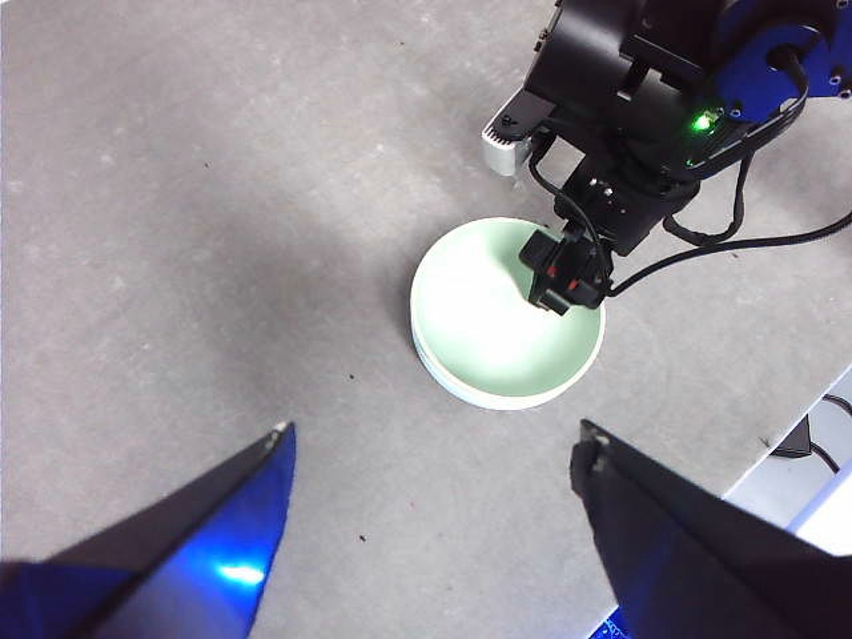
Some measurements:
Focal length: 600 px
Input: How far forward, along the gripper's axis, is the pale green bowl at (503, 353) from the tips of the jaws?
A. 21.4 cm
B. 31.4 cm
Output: B
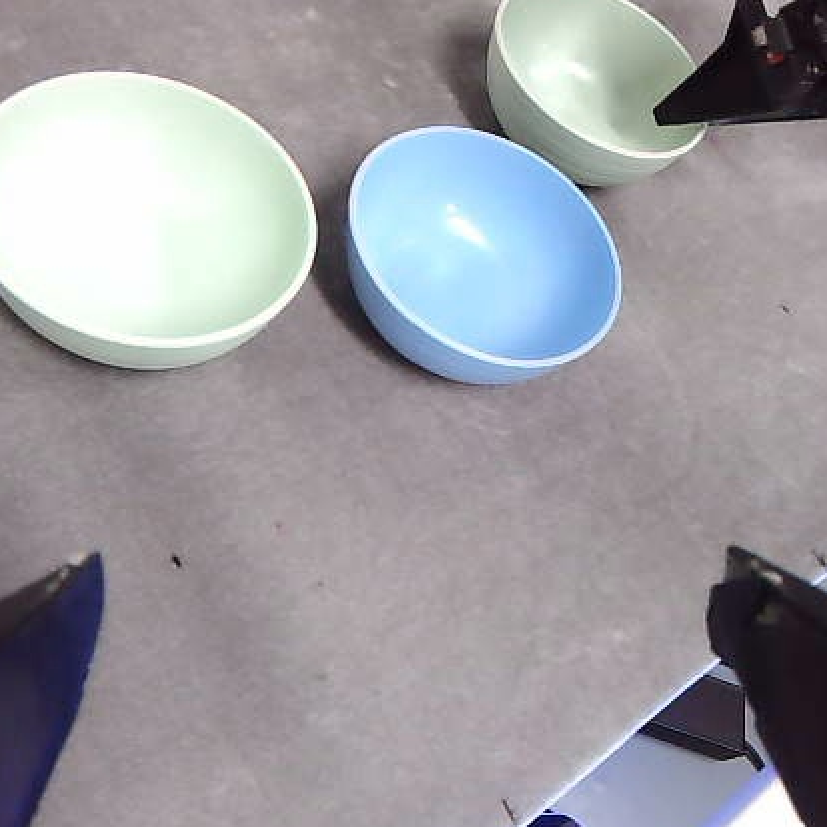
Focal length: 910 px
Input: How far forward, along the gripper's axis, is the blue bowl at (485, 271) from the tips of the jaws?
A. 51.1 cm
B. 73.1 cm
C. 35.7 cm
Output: C
